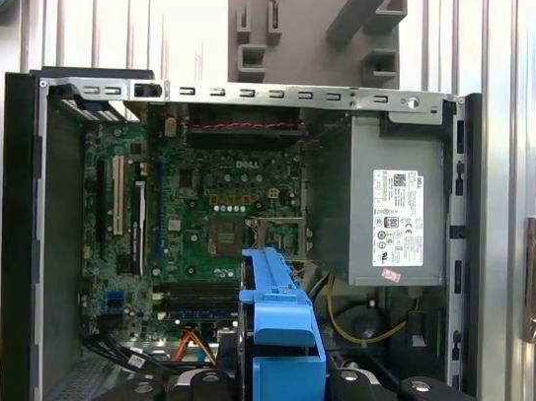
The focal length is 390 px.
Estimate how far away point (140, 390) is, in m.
0.102
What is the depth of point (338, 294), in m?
0.466
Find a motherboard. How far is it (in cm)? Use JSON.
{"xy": [174, 210], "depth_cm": 44.1}
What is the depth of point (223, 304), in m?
0.434
